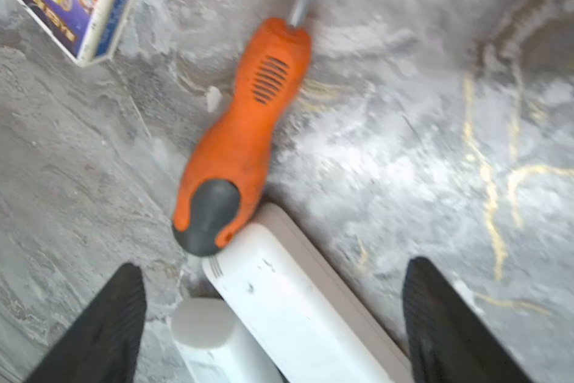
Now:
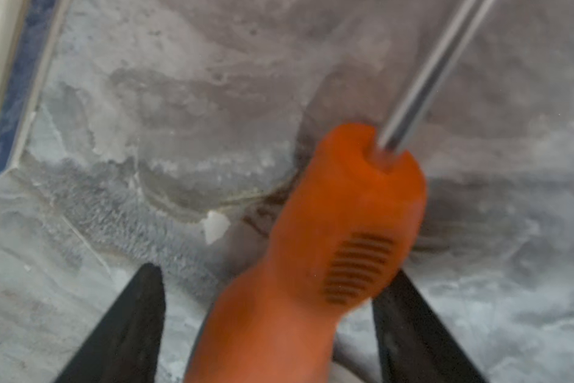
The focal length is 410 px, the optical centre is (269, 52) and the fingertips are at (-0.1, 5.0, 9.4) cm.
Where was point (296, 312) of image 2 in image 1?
[235, 110]
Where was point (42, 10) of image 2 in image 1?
out of view
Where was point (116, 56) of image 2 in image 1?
out of view
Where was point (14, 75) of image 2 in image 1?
out of view
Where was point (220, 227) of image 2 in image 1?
[215, 99]
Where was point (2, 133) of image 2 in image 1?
[111, 22]
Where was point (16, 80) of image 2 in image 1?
out of view
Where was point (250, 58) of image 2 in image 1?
out of view
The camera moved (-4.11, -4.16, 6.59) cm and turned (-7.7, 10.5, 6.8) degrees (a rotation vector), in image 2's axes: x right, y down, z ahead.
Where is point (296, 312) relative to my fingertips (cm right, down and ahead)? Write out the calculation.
Match in image 1: (235, 110)
Lens distortion: small
Corrected for the turn = (235, 110) rotated by (7.7, -10.5, -6.8) degrees = (162, 64)
Parallax in y = 64 − 312 = -248 px
Pixels from centre = 64 − 52 = 12 px
Depth = (focal length × move down − pixels from centre × move ahead) ÷ parallax = (410 × (-4.16) − 12 × 6.59) ÷ (-248) = (-1705.6 − 79.08) ÷ (-248) = -1784.68 ÷ (-248) = 7.2 cm
Right of the camera ≈ 0.5 cm
Down from the camera ≈ 4.3 cm
From the fingertips = (right, down, depth) − fingertips = (0.5, 4.3, 7.2) − (-0.1, 5.0, 9.4) = (0.6, -0.7, -2.2) cm
Would the fingertips close on that exact spot? maybe
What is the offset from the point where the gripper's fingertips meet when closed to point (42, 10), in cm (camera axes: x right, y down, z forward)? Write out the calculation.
Match in image 1: out of view, so can't triangulate
Depth by eye ≈ 7.5 cm
Right of the camera = (x − centre x) × depth ÷ focal length = (42 − 269) × 7.5 ÷ 410 = -4.2 cm
Down from the camera = (y − centre y) × depth ÷ focal length = (10 − 52) × 7.5 ÷ 410 = -0.8 cm
From the fingertips = (right, down, depth) − fingertips = (-4.2, -0.8, 7.5) − (-0.1, 5.0, 9.4) = (-4.1, -5.8, -1.9) cm
Would the fingertips close on that exact spot? no
